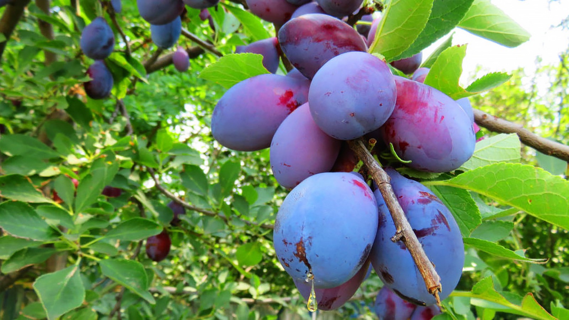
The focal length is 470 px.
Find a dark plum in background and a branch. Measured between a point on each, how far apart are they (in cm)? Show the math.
Dark plum in background: at (429, 238), depth ≈ 18.6 cm
Branch: at (399, 218), depth ≈ 16.7 cm
Offset in the image plane ≈ 2.0 cm
Depth offset = 18.6 - 16.7 = 1.9 cm
Distance = sqrt(offset in the image plane^2 + depth offset^2) = sqrt(2.0^2 + 1.9^2) = 2.8 cm
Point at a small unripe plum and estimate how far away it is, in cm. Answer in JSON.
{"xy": [97, 39], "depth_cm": 50.5}
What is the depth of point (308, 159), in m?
0.205
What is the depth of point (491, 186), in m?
0.192
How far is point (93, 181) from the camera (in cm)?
42.1
